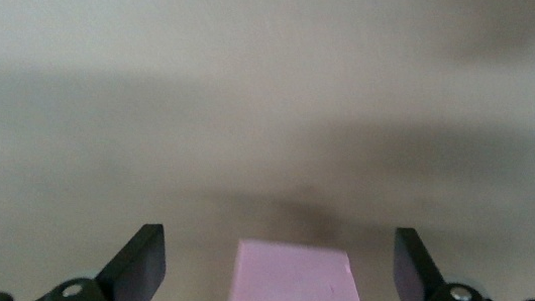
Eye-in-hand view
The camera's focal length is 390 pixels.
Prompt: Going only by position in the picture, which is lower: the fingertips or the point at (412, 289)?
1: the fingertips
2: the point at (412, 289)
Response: 2

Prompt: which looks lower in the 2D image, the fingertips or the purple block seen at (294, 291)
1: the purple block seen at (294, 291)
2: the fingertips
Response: 1

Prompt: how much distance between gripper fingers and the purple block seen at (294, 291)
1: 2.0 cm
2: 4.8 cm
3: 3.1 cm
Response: 1

